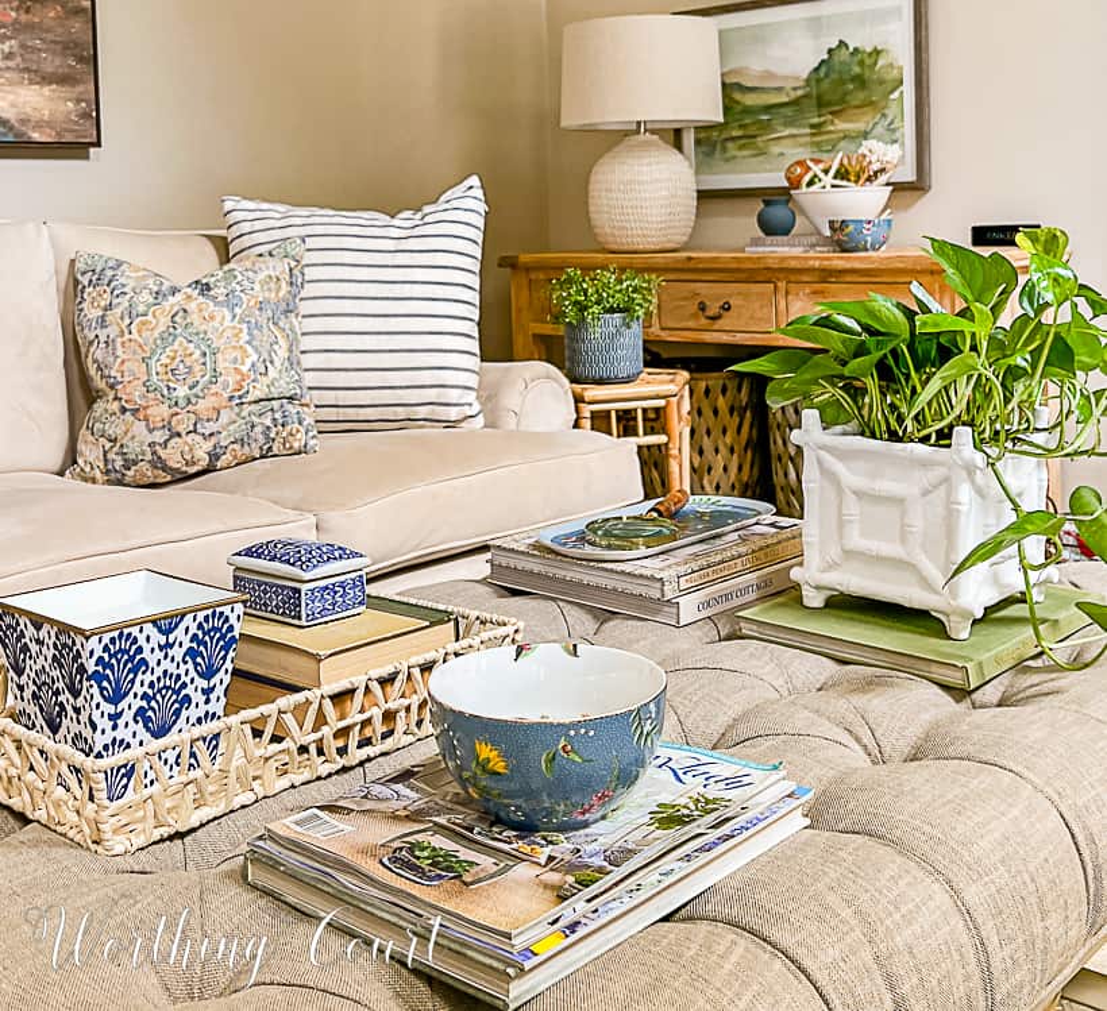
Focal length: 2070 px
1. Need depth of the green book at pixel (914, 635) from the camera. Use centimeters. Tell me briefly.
The green book at pixel (914, 635) is at a depth of 197.6 cm.
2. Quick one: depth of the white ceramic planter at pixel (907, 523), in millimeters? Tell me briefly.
The white ceramic planter at pixel (907, 523) sits 1977 mm from the camera.
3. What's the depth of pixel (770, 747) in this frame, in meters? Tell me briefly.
Relative to the camera, pixel (770, 747) sits at a depth of 1.746 m.
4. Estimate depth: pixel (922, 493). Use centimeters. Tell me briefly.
Pixel (922, 493) lies at roughly 196.3 cm from the camera.
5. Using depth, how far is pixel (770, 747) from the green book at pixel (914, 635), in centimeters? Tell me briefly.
From pixel (770, 747) to the green book at pixel (914, 635) it is 29.3 cm.
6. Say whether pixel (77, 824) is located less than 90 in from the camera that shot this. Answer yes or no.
yes
